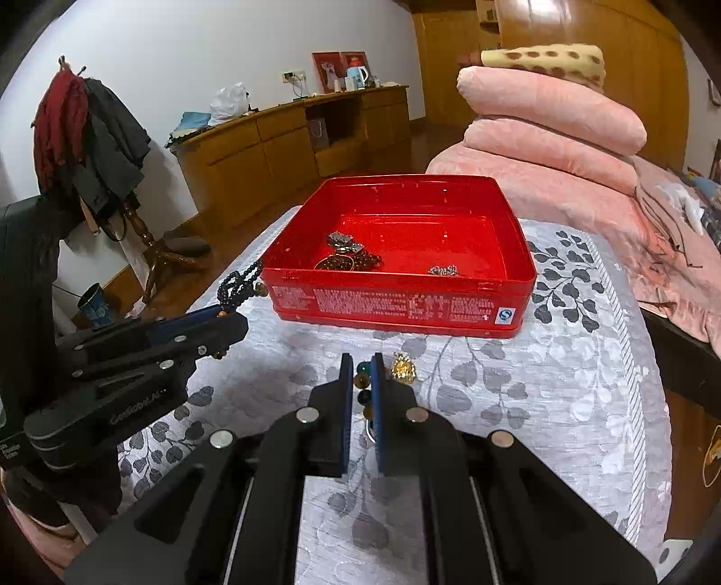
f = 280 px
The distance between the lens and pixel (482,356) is twenty-two centimetres.
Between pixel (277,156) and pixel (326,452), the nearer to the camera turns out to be pixel (326,452).
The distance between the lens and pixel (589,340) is twenty centimetres.
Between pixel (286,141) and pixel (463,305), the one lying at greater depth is pixel (286,141).
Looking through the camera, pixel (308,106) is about one hundred fifty-nine centimetres away.
